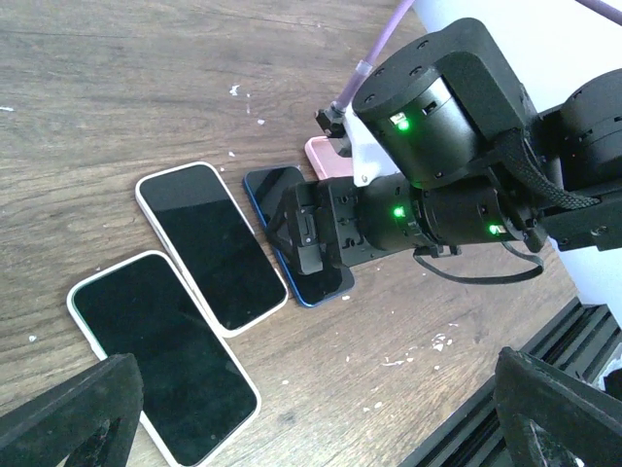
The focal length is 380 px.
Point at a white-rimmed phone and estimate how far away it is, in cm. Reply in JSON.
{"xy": [190, 209], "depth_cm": 32.6}
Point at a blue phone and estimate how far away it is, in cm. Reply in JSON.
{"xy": [264, 184], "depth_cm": 38.6}
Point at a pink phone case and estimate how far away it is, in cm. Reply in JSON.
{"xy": [328, 164], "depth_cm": 45.0}
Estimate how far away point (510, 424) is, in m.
0.087
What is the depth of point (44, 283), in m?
0.260
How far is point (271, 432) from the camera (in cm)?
29.8
